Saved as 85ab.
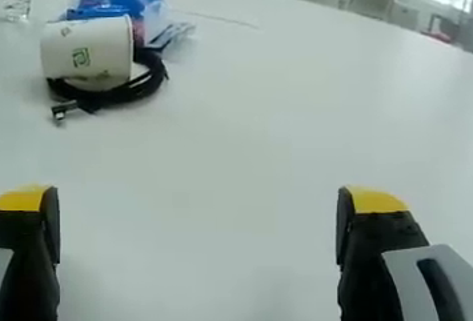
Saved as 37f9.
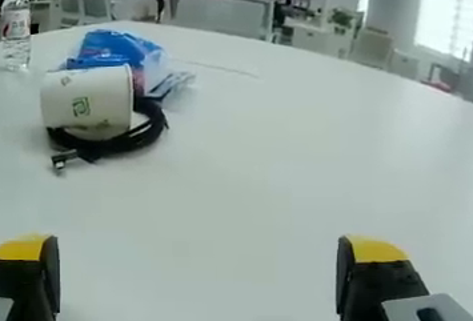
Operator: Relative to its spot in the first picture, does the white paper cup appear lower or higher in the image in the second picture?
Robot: Lower
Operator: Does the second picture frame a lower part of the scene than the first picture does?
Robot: No
